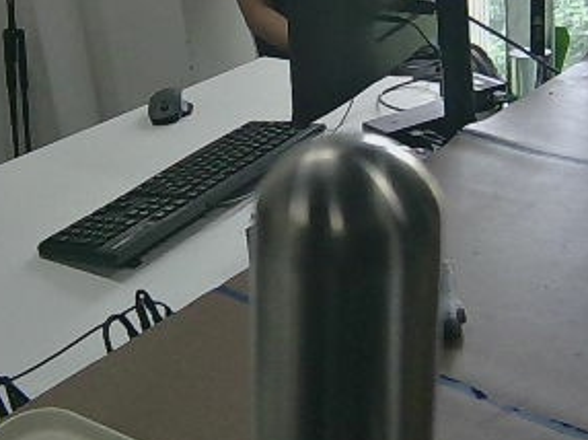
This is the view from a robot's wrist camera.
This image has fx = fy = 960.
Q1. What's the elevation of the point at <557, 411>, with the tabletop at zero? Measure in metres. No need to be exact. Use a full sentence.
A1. Relative to the tabletop, the height of the point at <557, 411> is 0.00 m.

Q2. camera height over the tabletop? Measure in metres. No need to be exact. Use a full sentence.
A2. The lens's height over the tabletop is 0.42 m.

